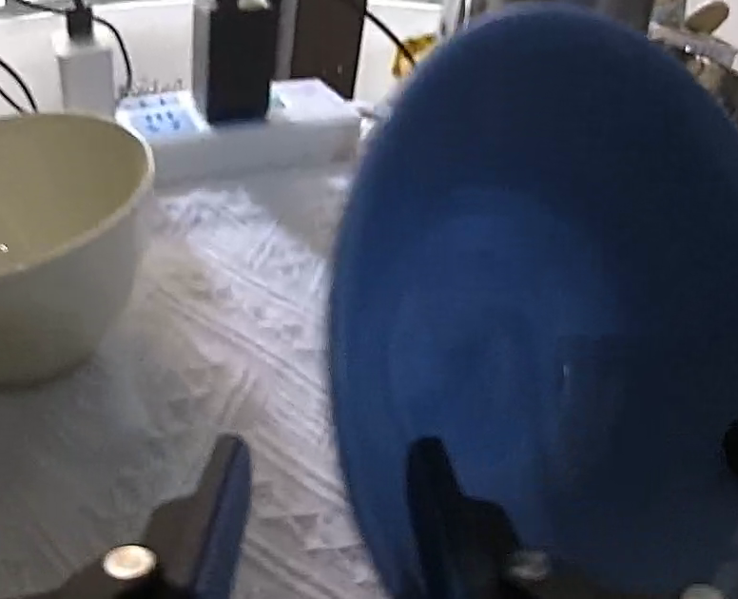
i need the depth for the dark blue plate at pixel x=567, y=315 6.8 inches
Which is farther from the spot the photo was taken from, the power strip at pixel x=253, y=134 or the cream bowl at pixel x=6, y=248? the power strip
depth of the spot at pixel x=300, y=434 7.6 inches
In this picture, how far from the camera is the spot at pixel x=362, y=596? 5.9 inches
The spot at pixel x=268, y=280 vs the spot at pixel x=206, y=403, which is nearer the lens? the spot at pixel x=206, y=403
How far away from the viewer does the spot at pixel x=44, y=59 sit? 59.7 inches
